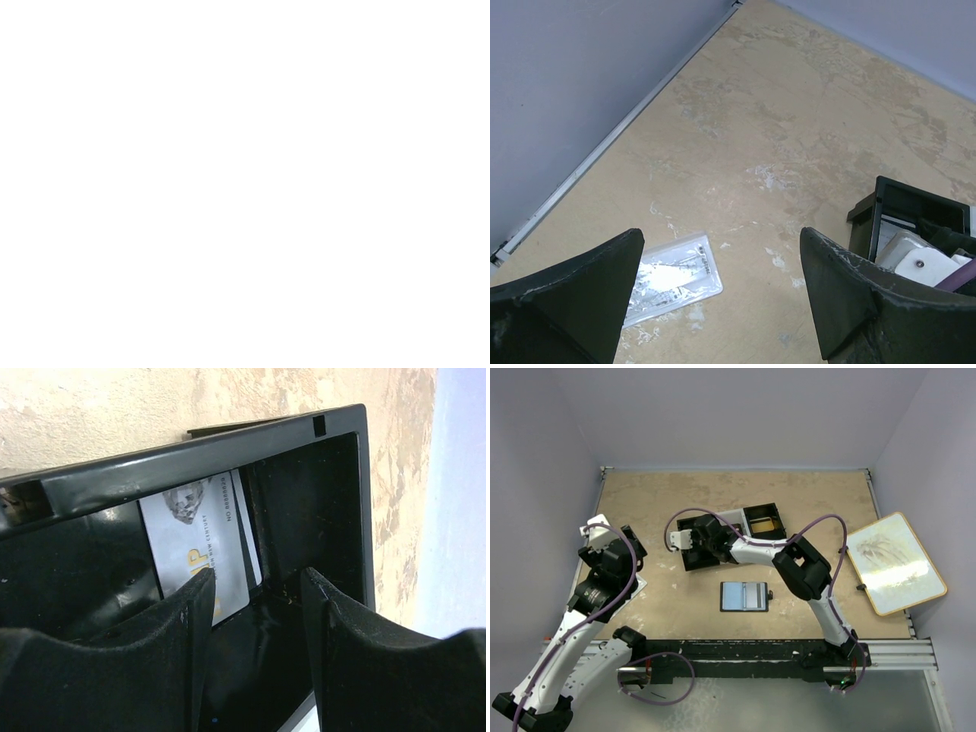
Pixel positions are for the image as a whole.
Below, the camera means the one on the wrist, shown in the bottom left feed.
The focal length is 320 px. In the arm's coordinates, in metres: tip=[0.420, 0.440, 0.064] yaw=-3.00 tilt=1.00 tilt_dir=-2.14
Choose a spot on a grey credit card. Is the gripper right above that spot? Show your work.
Grey credit card: at (197, 547)
Where the gripper would land: (205, 557)
Error right in the image: about -0.005 m
Error up in the image: about 0.007 m
Image right, in the arm's axes = (cos(yaw), sin(yaw)) = (cos(-3.00), sin(-3.00)) = (-0.990, -0.141)
Image up, in the arm's axes = (-sin(yaw), cos(yaw)) = (0.141, -0.990)
Move = error right * image right + error up * image up = -0.005 * (-0.990, -0.141) + 0.007 * (0.141, -0.990) = (0.006, -0.006) m
Goal = tip + move = (0.420, 0.440) + (0.006, -0.006) = (0.426, 0.434) m
Distance to move = sqrt(0.006^2 + (-0.006)^2) = 0.008 m
Lined up (within 0.02 m)? 0.008 < 0.02, so yes
